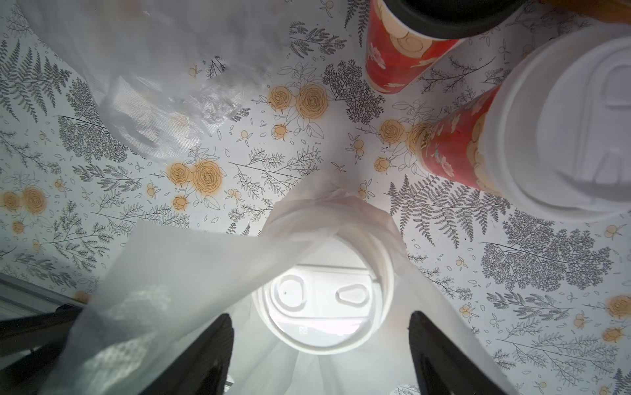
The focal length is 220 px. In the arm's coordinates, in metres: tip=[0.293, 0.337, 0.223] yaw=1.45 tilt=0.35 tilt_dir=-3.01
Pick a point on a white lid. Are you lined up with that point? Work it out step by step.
White lid: pixel (568, 122)
Where the gripper would land: (325, 284)
Error right in the image ≈ 0.112 m
Error up in the image ≈ 0.082 m
Image right, in the arm's axes = (cos(yaw), sin(yaw)) = (cos(1.45), sin(1.45)) = (0.121, 0.993)
Image up, in the arm's axes = (-sin(yaw), cos(yaw)) = (-0.993, 0.121)
Move = error right · image right + error up · image up = 0.112 · (0.121, 0.993) + 0.082 · (-0.993, 0.121) = (-0.068, 0.121) m
Goal = tip + move = (0.293, 0.337) + (-0.068, 0.121) = (0.225, 0.458) m
Distance to move = √((-0.068)² + 0.121²) = 0.139 m
Lined up (within 0.02 m)? 0.139 ≥ 0.02, so no
